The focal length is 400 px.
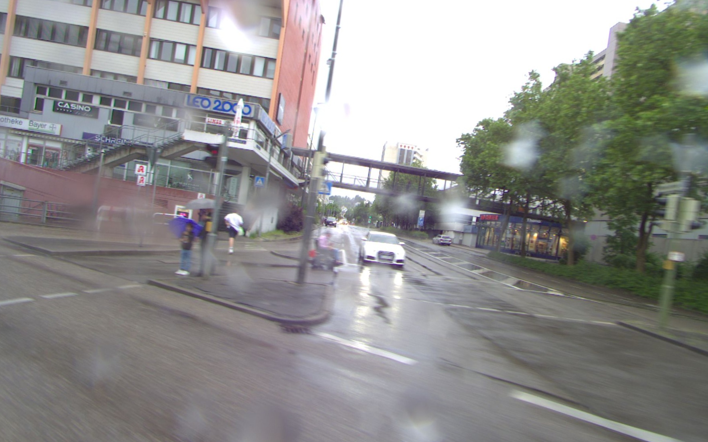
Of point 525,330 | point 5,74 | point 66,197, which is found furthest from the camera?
point 5,74

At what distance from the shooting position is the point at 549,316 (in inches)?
377

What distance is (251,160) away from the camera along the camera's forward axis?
29.7 metres

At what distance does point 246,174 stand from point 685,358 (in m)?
30.0

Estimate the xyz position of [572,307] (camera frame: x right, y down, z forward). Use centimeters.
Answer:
(659, 251, 1179)

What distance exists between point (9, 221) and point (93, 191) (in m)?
4.51

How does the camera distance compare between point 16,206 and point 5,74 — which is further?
point 5,74

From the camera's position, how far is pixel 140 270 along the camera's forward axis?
985 centimetres

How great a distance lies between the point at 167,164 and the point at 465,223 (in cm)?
5699

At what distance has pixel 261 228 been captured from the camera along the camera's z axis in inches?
1010

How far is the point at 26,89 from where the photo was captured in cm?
3221

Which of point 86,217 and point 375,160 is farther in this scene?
point 375,160

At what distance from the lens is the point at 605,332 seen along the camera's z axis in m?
8.48

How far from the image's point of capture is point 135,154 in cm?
2629

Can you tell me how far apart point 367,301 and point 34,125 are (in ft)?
116

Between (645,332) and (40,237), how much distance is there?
61.0ft

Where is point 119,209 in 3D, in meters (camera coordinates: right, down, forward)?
(-12.63, -0.58, 21.76)

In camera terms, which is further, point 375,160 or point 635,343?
point 375,160

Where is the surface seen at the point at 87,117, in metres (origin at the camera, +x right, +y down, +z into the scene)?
(-20.90, -7.82, 32.06)

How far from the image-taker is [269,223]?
29741 mm

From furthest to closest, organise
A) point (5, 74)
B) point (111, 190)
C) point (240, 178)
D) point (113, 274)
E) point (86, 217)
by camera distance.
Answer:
point (5, 74) → point (240, 178) → point (111, 190) → point (86, 217) → point (113, 274)

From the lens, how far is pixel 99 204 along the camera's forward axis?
2177 cm

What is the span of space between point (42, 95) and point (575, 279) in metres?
42.3
